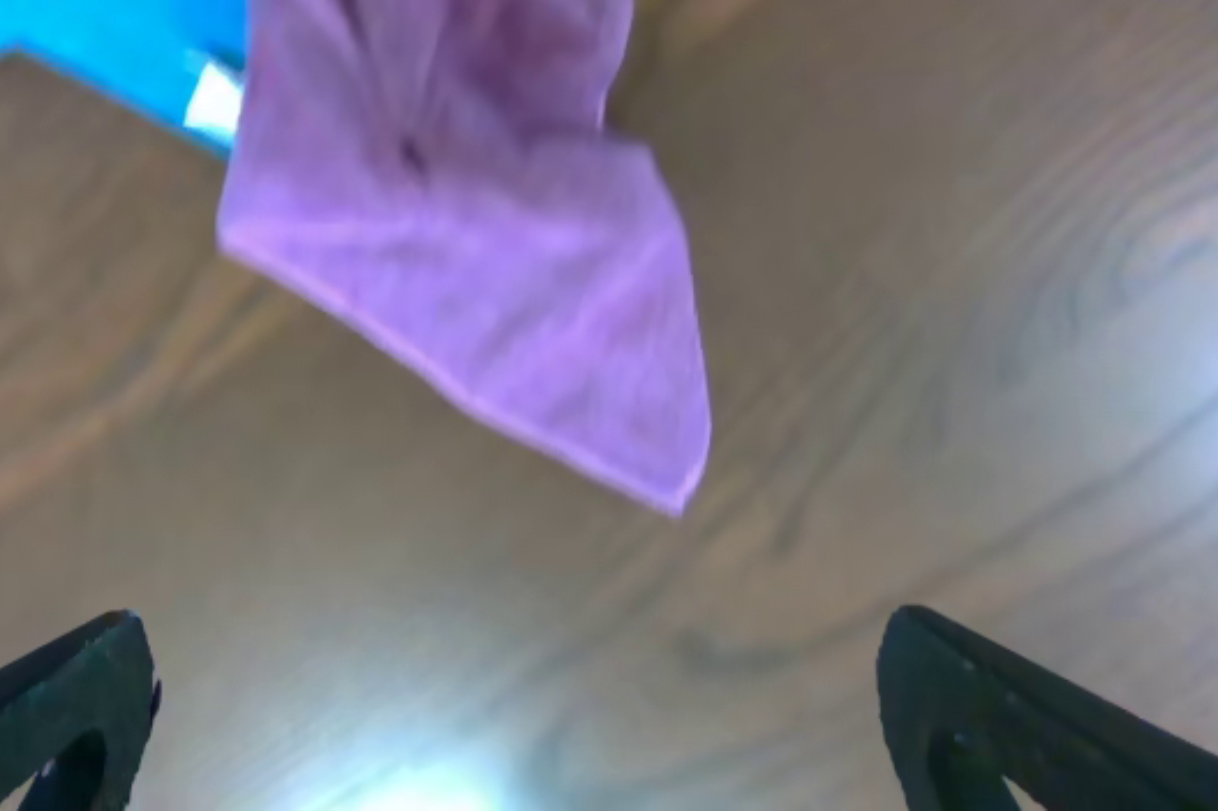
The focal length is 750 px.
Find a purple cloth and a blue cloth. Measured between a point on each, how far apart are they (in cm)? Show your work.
Purple cloth: pixel (491, 255), depth ≈ 27.2 cm
Blue cloth: pixel (52, 47), depth ≈ 26.8 cm
Gap in the image plane ≈ 17.5 cm
Depth gap = 27.2 − 26.8 = 0.4 cm
Straight-line distance = √(gap in the image plane² + depth gap²) = √(17.5² + 0.4²) = 17.5 cm
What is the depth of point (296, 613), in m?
0.276
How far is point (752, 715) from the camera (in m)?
0.277
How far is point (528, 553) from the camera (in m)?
0.278
